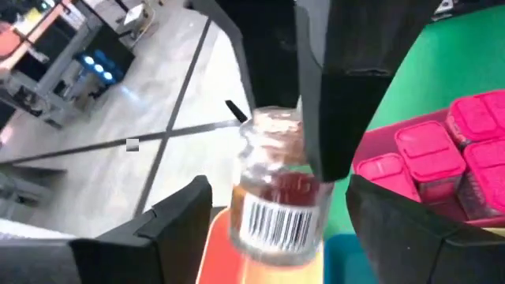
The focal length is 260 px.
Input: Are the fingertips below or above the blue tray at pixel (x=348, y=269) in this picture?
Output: above
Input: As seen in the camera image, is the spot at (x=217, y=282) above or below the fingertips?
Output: below
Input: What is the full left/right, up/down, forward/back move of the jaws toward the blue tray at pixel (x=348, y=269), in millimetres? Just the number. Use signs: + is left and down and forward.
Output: -107, 201, 151
